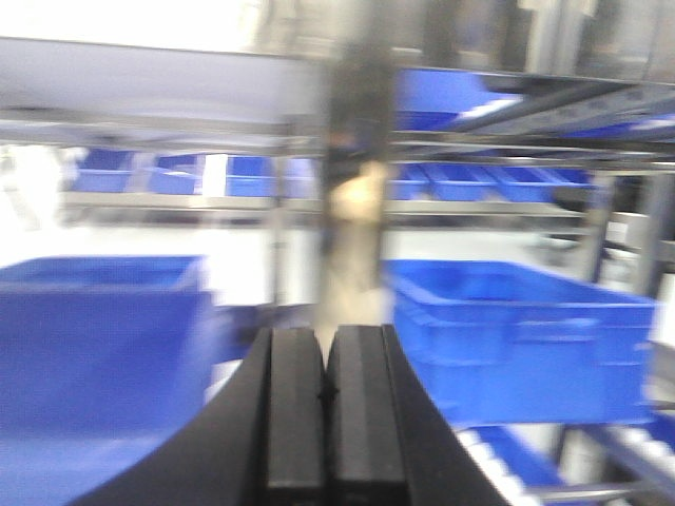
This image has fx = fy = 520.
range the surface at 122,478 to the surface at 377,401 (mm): 39
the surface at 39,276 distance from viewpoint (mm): 874
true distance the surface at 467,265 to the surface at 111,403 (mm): 675
